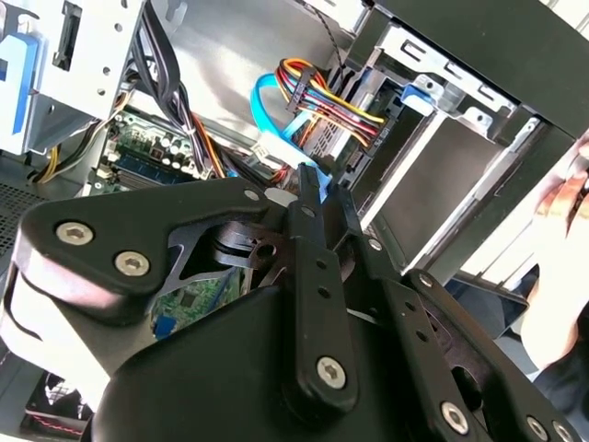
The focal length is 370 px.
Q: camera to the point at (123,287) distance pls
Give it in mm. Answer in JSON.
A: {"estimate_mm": 65}
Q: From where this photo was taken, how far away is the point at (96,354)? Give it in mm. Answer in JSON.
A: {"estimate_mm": 62}
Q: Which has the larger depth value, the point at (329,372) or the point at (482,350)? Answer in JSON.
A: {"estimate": "point at (482,350)"}
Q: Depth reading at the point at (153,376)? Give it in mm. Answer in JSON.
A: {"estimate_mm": 57}
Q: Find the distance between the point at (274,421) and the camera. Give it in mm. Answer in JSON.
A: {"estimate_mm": 60}
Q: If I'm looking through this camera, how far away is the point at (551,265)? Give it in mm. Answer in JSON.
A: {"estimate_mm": 436}
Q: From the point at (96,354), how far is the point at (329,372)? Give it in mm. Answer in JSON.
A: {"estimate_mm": 41}
